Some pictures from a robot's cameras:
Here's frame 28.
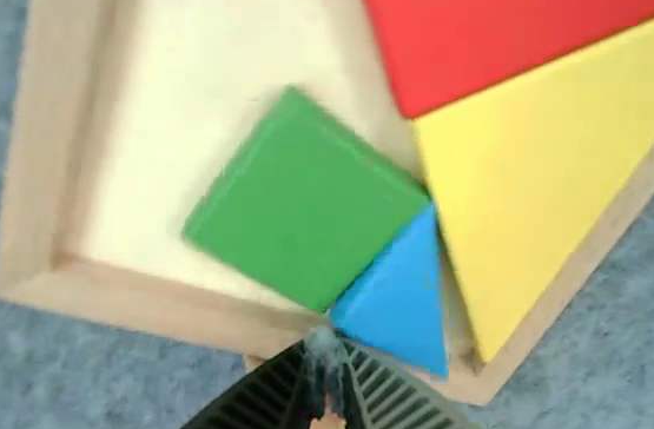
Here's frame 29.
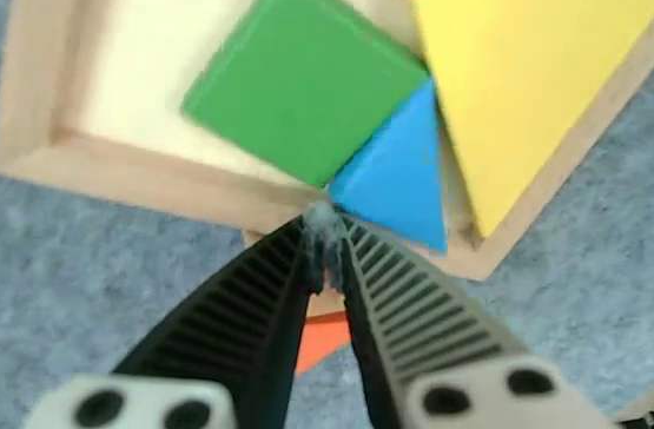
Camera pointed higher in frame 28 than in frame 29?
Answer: yes
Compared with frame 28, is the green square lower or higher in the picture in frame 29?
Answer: higher
